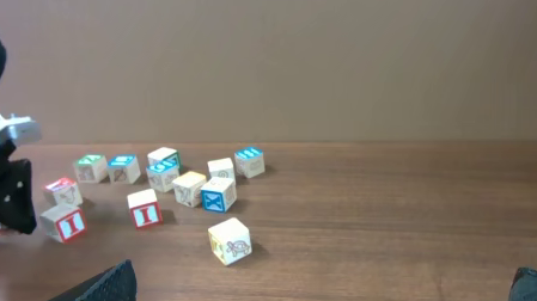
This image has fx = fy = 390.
I need to move sideways to line up with the cream cube at pixel (189, 182), and the move is 16 centimetres to the left.
Looking through the camera, the cream cube at pixel (189, 182) is about 47 centimetres away.
